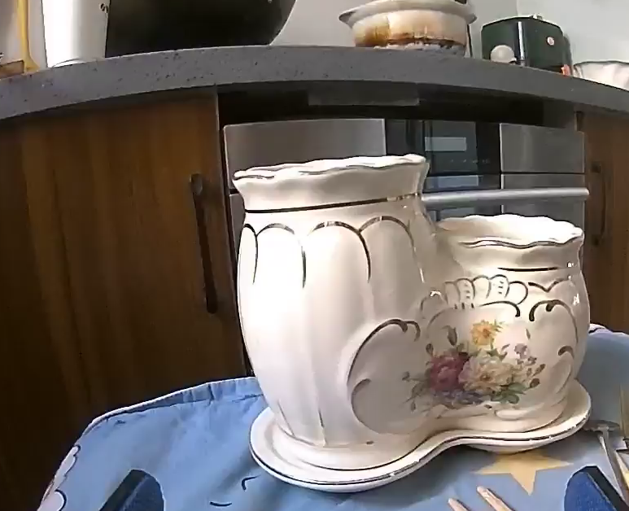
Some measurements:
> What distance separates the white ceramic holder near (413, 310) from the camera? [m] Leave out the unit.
0.194
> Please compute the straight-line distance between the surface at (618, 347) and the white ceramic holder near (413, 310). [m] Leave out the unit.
0.252
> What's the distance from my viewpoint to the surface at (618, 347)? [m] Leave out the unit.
0.339
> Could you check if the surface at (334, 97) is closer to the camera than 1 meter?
yes
